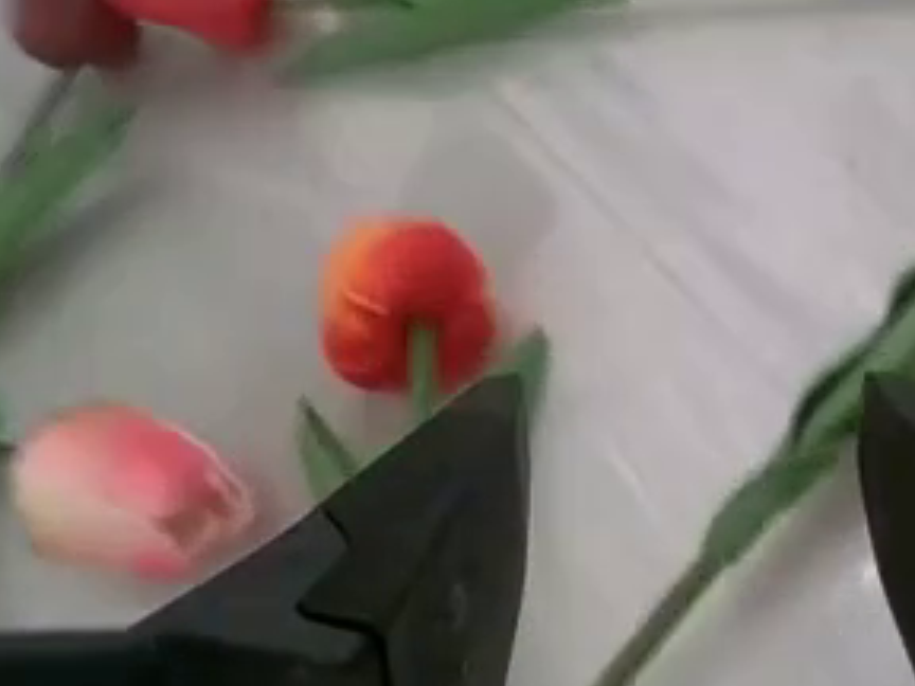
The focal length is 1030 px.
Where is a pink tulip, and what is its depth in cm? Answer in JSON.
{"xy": [125, 493], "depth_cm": 18.8}
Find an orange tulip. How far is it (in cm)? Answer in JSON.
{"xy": [401, 309], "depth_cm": 19.9}
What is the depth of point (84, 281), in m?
0.266
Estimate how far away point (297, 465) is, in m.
0.217
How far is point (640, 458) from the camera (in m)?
0.197
